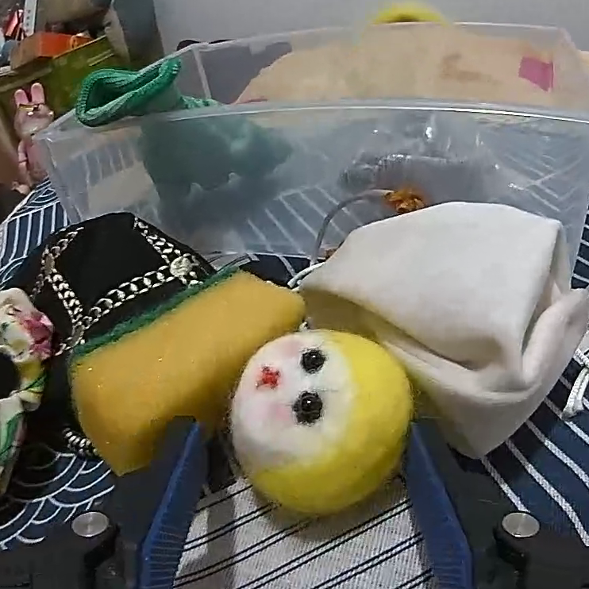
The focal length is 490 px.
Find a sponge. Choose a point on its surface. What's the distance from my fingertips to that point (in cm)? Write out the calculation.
Where the fingertips would meet: pixel (303, 448), depth ~ 12.9 cm
Sponge: pixel (172, 358), depth ~ 12.4 cm
Forward = object depth - fingertip depth = 12.4 - 12.9 = -0.5 cm
Right of the fingertips ~ -3.4 cm
Down from the fingertips ~ -2.5 cm
Total distance = sqrt(forward**2 + right**2 + down**2) = sqrt((-0.5)**2 + (-3.4)**2 + (-2.5)**2) = 4.2 cm
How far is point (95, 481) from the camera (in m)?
0.14
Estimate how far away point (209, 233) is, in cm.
22.3
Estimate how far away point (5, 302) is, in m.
0.16
